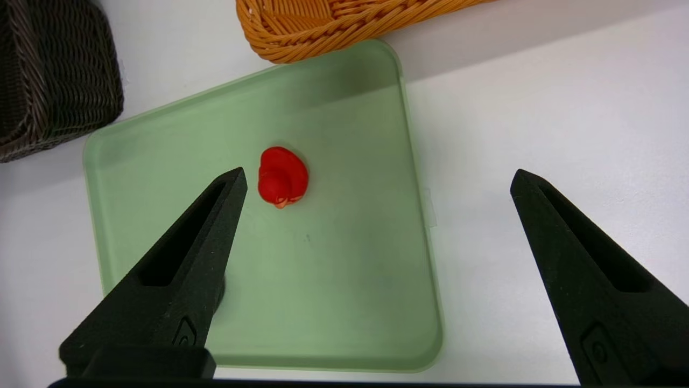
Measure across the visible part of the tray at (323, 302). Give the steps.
Actual size ≈ 27.8 cm
Opposite edges: (239, 79), (283, 367)
Size in the image = √((283 − 239)² + (367 − 79)²) = 291 px
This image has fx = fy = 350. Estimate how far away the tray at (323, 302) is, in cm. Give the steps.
Depth = focal length × actual size ÷ size in the image = 350 × 27.8 ÷ 291 = 33.4 cm
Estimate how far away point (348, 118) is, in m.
0.301
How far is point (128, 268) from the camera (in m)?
0.407
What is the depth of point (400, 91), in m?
0.284
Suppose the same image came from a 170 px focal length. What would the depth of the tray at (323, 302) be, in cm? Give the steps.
Depth = focal length × actual size ÷ size in the image = 170 × 27.8 ÷ 291 = 16.2 cm
